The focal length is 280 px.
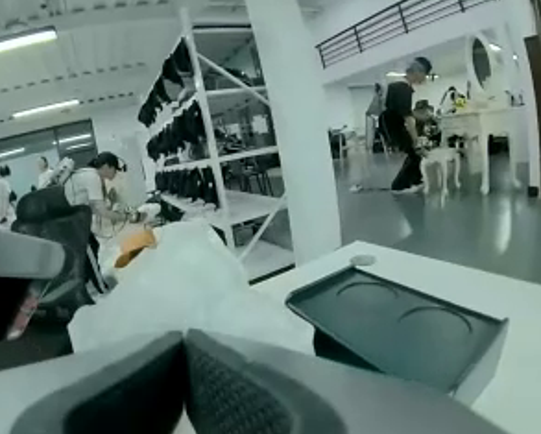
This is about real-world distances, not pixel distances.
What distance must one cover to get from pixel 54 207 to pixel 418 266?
147.1cm

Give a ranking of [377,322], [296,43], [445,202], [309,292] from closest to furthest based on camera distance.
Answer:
[377,322] → [309,292] → [296,43] → [445,202]

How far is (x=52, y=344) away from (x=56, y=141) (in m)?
4.988

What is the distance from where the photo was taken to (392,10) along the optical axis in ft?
18.703

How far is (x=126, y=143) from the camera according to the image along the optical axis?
4.803 metres

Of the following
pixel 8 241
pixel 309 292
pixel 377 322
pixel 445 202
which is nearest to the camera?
pixel 8 241

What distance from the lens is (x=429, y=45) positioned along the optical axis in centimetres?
543.1

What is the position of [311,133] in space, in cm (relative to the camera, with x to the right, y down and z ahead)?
(25.5, -49.2, 167.8)

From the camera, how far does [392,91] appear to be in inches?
106.30

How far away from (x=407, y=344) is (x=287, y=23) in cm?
177.1

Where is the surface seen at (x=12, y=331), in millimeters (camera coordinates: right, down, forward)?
(-196, 99, 152)

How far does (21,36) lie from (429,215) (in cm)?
392.5

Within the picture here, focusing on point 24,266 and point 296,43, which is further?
point 296,43

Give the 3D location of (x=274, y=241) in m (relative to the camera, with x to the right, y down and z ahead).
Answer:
(0.035, 0.211, 2.504)

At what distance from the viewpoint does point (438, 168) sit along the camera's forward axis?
9.858 feet

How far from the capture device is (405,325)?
0.317m

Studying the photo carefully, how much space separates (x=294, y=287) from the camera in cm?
58.6

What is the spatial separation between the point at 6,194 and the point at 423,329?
4.552 m

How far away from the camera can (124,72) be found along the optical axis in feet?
12.541

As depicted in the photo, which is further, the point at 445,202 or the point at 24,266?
the point at 445,202

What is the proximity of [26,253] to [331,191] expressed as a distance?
1764 mm

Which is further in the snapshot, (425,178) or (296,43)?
(425,178)

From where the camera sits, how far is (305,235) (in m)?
1.844
